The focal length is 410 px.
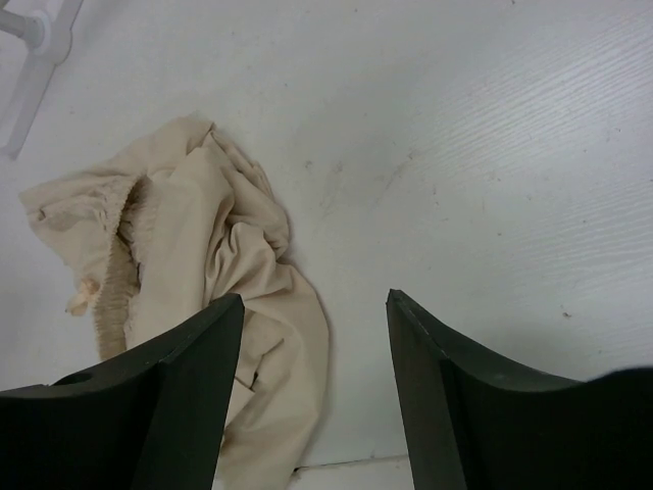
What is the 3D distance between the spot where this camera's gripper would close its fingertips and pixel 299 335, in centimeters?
19.7

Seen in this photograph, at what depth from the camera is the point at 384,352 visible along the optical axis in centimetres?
34.8

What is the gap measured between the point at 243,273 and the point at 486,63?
24.9 centimetres

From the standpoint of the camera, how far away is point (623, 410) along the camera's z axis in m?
0.034

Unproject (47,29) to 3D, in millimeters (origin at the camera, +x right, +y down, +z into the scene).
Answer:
(-348, -271, 494)

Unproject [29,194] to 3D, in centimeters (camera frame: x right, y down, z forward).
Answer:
(-36.2, -6.5, 48.1)

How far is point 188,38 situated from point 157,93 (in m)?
0.070

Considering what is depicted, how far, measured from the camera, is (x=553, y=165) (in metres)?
0.281

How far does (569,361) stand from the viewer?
0.933 feet

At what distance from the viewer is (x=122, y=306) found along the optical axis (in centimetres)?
40.5

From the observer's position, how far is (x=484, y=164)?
30.2cm

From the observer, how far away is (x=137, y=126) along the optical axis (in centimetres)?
46.5

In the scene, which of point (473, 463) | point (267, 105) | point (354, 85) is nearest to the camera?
point (473, 463)

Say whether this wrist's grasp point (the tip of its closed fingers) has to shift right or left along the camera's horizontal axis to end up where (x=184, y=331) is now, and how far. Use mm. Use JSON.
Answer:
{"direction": "left", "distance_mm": 32}

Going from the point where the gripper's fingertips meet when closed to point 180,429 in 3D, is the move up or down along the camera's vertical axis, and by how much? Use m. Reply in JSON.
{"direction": "down", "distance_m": 0.020}

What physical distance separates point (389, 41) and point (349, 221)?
15.1 cm

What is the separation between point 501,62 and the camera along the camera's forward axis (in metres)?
0.292

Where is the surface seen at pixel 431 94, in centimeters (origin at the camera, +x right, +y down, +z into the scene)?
(8.1, -12.1, 31.6)

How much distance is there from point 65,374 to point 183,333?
593 mm

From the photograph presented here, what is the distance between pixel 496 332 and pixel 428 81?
0.662ft

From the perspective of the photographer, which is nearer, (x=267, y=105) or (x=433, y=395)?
(x=433, y=395)

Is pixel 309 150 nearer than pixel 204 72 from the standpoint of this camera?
Yes

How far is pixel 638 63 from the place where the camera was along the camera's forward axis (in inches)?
10.09

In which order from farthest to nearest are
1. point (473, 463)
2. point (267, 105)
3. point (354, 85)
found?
1. point (267, 105)
2. point (354, 85)
3. point (473, 463)

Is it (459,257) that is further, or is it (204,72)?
(204,72)

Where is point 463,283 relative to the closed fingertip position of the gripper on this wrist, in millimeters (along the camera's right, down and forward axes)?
(111, 8, 165)

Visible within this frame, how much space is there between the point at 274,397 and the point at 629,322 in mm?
298
